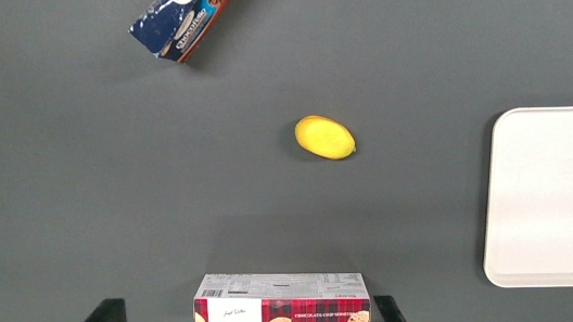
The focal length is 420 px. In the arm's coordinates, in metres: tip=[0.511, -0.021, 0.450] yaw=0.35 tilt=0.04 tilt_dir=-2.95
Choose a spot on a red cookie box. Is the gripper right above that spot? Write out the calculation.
Red cookie box: at (281, 299)
Spot straight below the gripper: (278, 150)
Gap right in the picture ≈ 0.004 m
Gap up in the picture ≈ -0.185 m
Picture right, in the arm's axes = (cos(yaw), sin(yaw)) = (cos(0.35), sin(0.35)) = (0.939, 0.343)
Picture up, in the arm's axes = (-sin(yaw), cos(yaw)) = (-0.343, 0.939)
Move = gap right × picture right + gap up × picture up = 0.004 × (0.939, 0.343) + (-0.185) × (-0.343, 0.939) = (0.067, -0.172) m
New position = tip + move = (0.511, -0.021) + (0.067, -0.172) = (0.578, -0.193) m
Length of the move = √(0.067² + (-0.172)²) = 0.185 m
Lined up (within 0.02 m)? 0.185 ≥ 0.02, so no
